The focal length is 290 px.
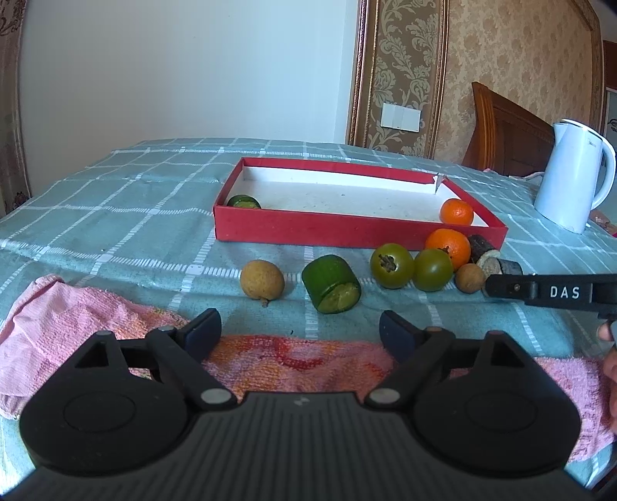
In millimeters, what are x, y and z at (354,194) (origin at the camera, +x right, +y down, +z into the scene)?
(74, -67, 383)

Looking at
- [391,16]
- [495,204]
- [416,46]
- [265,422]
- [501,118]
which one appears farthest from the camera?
[501,118]

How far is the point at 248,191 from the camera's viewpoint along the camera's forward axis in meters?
0.362

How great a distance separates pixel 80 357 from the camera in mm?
66

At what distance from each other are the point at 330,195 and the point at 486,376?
0.327m

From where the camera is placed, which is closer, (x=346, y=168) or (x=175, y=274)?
(x=175, y=274)

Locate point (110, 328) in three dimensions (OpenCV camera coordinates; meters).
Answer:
(-0.102, 0.046, 0.125)

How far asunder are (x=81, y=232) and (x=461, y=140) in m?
1.377

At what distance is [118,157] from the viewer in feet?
1.711

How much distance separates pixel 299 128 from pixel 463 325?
89.4 centimetres

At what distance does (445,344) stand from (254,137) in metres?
0.939

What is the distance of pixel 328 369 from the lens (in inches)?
5.02

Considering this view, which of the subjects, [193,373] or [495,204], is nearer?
[193,373]

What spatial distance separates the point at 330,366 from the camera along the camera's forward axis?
0.426 feet

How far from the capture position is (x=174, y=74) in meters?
0.739

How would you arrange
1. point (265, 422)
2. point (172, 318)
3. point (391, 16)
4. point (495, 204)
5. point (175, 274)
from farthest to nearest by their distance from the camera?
point (391, 16) > point (495, 204) > point (175, 274) > point (172, 318) > point (265, 422)

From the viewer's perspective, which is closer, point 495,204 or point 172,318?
point 172,318

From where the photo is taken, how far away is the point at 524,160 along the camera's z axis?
3.728 ft

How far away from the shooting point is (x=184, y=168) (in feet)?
1.470

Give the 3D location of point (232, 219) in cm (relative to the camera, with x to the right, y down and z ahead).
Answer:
(-5.7, -2.1, 23.9)

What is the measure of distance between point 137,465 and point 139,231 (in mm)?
263

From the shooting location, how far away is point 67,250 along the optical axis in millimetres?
209

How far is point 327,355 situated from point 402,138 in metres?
1.016
